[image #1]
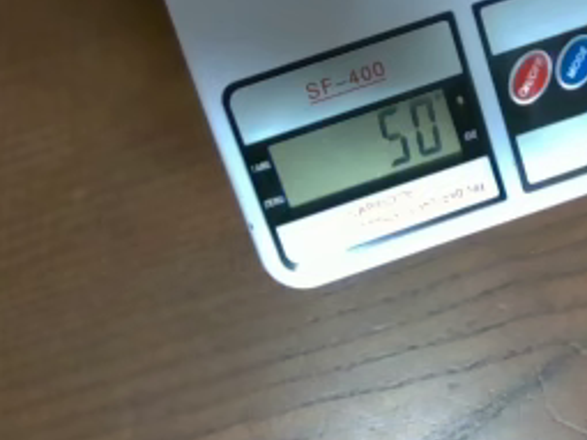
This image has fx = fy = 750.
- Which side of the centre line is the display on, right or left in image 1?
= right
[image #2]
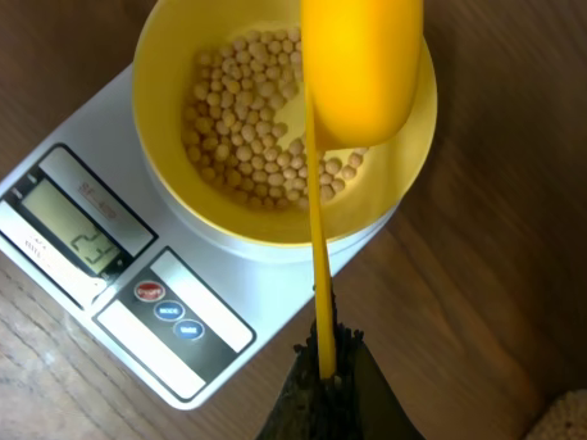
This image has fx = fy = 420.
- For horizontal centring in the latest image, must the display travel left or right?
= right
